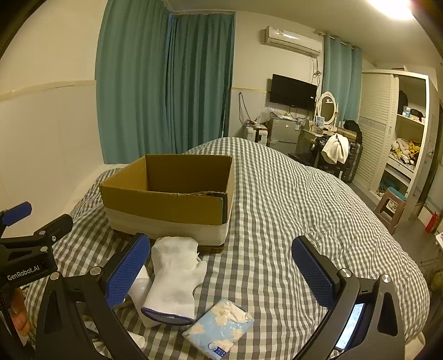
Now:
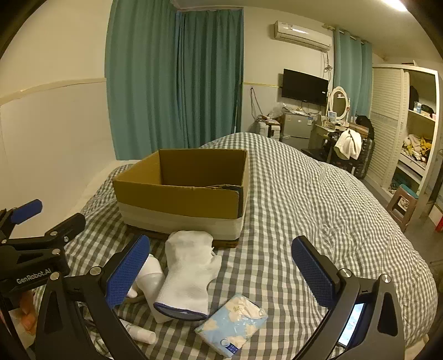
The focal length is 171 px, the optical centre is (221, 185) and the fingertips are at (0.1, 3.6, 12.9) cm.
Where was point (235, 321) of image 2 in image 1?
[222, 325]
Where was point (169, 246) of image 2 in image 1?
[155, 251]
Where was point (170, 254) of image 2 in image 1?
[157, 260]
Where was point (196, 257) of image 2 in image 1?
[181, 263]
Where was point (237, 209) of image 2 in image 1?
[221, 215]
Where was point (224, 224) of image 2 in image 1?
[209, 230]
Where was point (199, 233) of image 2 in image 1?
[184, 239]
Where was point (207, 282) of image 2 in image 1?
[193, 287]
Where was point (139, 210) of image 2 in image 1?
[126, 215]
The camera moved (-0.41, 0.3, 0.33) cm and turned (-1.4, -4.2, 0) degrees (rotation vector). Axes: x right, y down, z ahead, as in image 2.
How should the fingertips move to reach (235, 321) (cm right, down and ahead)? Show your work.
Match in image 1: (222, 325)
Lens distortion: too large to triangulate
Depth by eye ~ 14.7 cm
Right of the camera ~ 1.6 cm
Down from the camera ~ 15.2 cm
Offset = (right, down, depth) - fingertips = (1.6, 15.2, 14.7) - (0.1, 3.6, 12.9) = (1.5, 11.6, 1.8) cm
Between the fingers? no
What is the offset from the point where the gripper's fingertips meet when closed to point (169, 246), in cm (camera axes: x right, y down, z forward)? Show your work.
Match in image 1: (155, 251)
Lens distortion: too large to triangulate
Depth by eye ~ 21.6 cm
Right of the camera ~ -7.1 cm
Down from the camera ~ 8.3 cm
Offset = (right, down, depth) - fingertips = (-7.1, 8.3, 21.6) - (0.1, 3.6, 12.9) = (-7.2, 4.7, 8.7) cm
Between the fingers? no
